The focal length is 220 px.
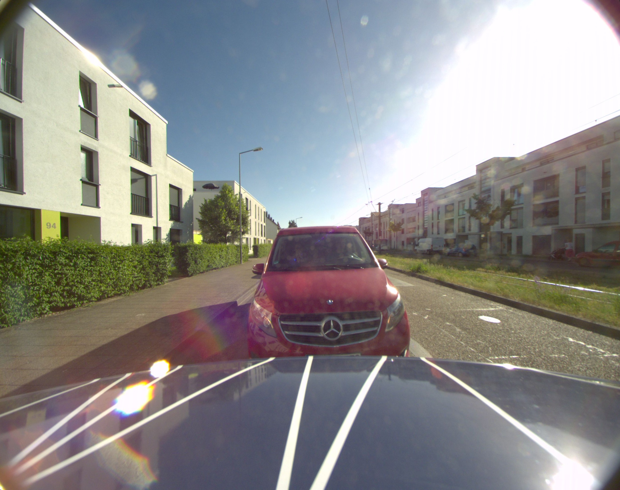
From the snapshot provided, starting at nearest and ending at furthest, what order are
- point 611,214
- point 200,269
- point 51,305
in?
point 51,305 < point 200,269 < point 611,214

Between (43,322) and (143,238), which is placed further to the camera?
(143,238)

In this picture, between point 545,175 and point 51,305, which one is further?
point 545,175

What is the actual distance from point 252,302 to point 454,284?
7.14 metres

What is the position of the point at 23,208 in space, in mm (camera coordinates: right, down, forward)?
(-8895, -1199, 6723)

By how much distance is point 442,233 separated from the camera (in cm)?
4101

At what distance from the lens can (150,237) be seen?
12.2 m

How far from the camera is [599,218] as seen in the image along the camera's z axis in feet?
62.4

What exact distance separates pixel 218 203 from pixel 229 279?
8928 mm

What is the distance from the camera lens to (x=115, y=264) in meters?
5.83

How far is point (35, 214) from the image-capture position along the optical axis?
23.5ft

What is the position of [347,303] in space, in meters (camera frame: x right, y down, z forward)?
(0.38, 0.60, 2.30)

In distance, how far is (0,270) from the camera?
12.0 ft

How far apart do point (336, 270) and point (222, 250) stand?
1079cm

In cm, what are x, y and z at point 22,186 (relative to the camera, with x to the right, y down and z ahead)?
(-891, -189, 672)

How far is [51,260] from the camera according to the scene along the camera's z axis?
172 inches

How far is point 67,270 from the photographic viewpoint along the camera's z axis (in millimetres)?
4716

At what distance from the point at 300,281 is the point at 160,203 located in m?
13.8

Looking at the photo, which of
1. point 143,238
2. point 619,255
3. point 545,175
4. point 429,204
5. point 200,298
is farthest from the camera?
point 429,204

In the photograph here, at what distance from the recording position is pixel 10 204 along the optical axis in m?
6.46

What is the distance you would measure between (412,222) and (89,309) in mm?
60647

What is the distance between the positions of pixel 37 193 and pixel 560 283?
752 inches
